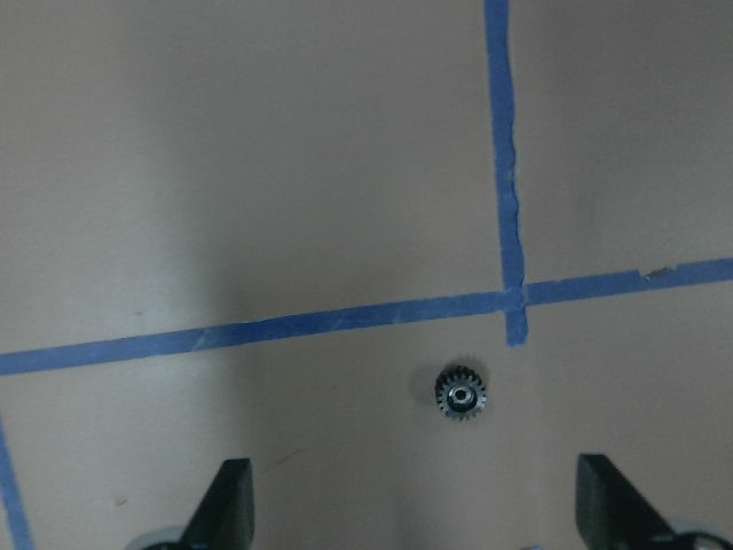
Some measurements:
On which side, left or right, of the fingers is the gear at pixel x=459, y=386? Right.
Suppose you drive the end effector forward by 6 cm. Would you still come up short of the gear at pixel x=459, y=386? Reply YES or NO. YES.
